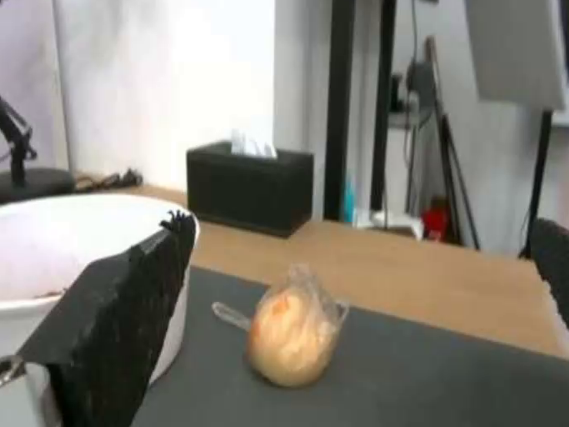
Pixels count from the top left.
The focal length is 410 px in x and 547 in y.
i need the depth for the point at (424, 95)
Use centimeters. 247.4 cm
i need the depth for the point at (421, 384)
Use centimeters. 38.2 cm
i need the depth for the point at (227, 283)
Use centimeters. 55.6 cm
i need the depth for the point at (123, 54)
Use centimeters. 93.0 cm
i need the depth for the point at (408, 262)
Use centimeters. 62.7 cm
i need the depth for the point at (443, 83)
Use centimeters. 270.7 cm
